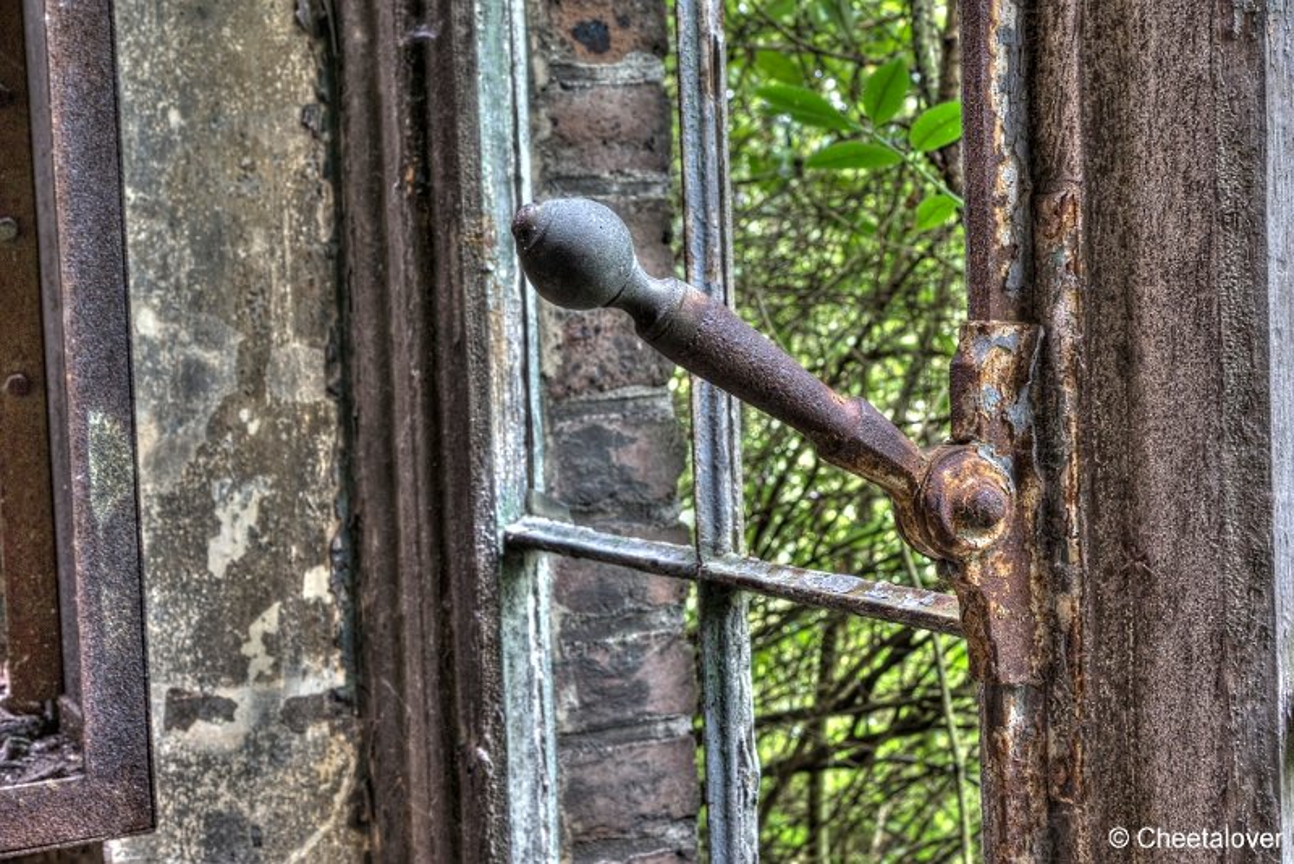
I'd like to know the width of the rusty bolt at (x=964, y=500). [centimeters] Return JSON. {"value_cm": 2.7}
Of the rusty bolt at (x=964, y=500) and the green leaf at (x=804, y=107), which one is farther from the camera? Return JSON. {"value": "green leaf"}
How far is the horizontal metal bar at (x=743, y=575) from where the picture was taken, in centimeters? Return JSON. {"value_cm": 69.0}
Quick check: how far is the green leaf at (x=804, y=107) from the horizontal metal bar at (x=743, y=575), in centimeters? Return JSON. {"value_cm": 40.1}
